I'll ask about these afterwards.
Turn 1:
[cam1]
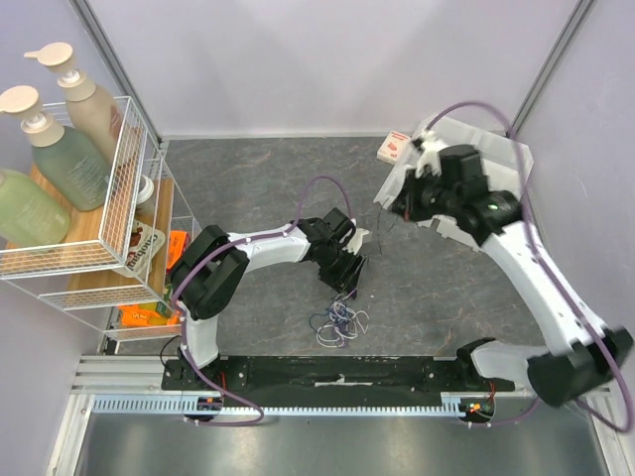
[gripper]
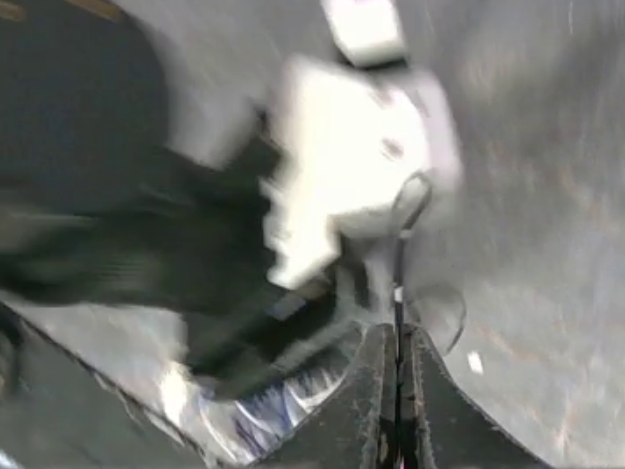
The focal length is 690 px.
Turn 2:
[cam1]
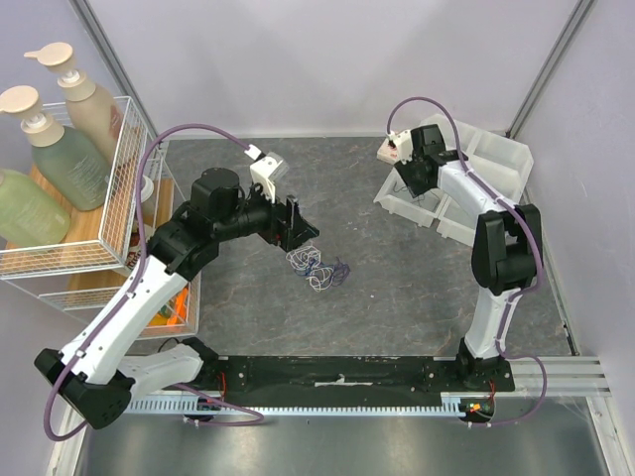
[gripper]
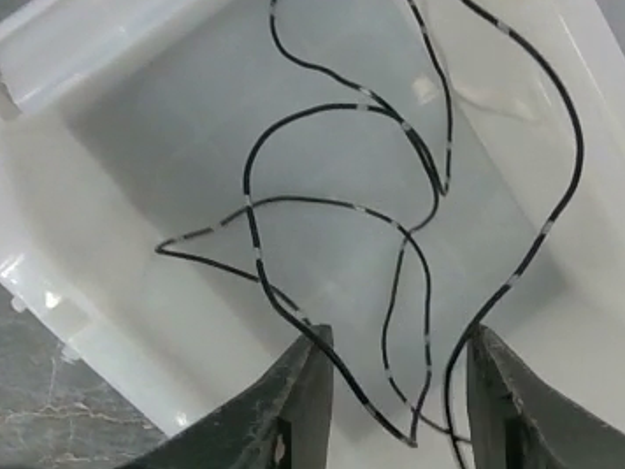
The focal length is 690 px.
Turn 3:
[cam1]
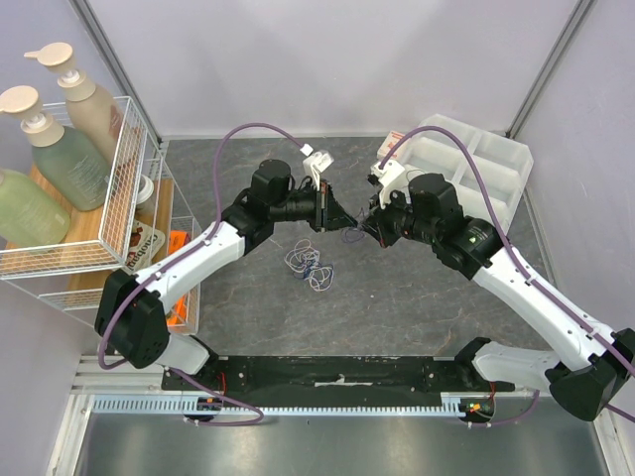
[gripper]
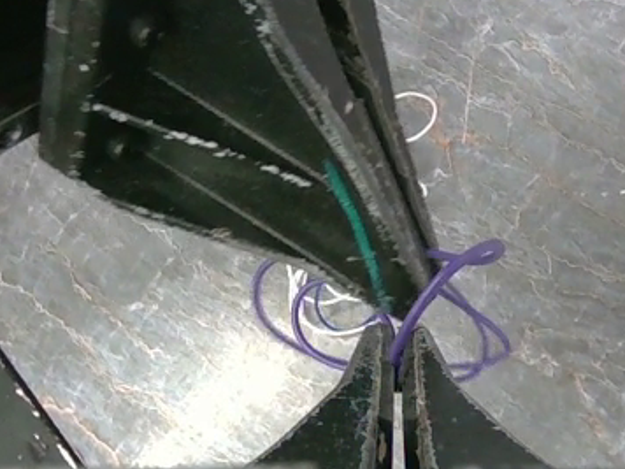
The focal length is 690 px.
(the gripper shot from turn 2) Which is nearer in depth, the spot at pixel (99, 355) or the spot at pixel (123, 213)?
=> Checking the spot at pixel (99, 355) against the spot at pixel (123, 213), the one with less depth is the spot at pixel (99, 355).
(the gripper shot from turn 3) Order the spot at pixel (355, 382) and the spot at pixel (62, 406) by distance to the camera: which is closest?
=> Depth-wise, of the spot at pixel (355, 382) and the spot at pixel (62, 406), the nearer is the spot at pixel (355, 382).
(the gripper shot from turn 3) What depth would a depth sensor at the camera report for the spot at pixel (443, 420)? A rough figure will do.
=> Looking through the camera, the spot at pixel (443, 420) is about 9 centimeters away.
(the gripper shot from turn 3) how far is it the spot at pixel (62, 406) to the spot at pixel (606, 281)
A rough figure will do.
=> The direct distance between the spot at pixel (62, 406) and the spot at pixel (606, 281) works out to 34 centimeters.
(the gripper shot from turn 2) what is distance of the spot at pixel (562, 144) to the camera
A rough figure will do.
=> The range from the camera to the spot at pixel (562, 144) is 16 centimeters.
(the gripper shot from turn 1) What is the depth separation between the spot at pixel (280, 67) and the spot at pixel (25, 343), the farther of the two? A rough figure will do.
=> Compared with the spot at pixel (280, 67), the spot at pixel (25, 343) is farther from the lens by 15 centimeters.
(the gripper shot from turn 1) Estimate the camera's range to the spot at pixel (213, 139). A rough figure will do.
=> The spot at pixel (213, 139) is at a depth of 41 centimeters.
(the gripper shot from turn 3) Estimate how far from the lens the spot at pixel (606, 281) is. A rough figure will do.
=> From where the picture was taken, the spot at pixel (606, 281) is about 38 centimeters away.
